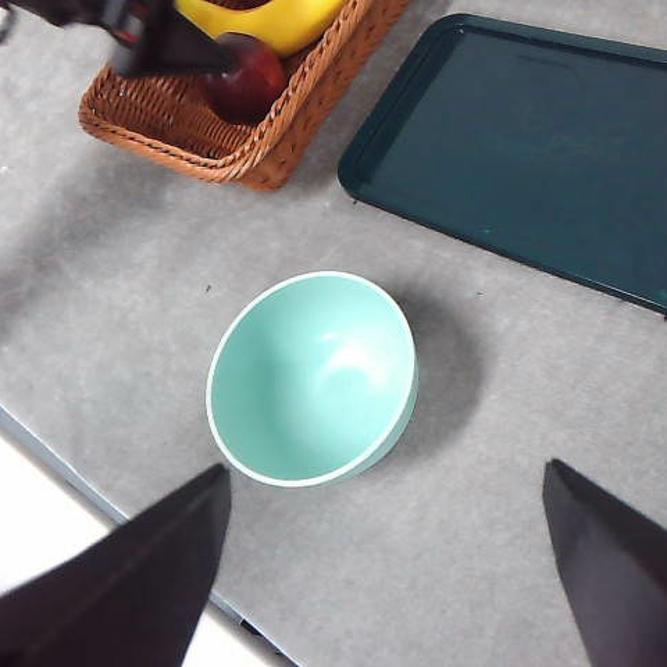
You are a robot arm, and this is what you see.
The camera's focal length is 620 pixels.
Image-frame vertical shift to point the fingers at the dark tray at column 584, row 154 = up
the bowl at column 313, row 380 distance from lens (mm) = 380
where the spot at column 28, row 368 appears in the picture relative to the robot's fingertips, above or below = above
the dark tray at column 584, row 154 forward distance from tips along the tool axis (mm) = 294
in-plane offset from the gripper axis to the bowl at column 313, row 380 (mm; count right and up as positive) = -45, -93
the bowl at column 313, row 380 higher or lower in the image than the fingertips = higher
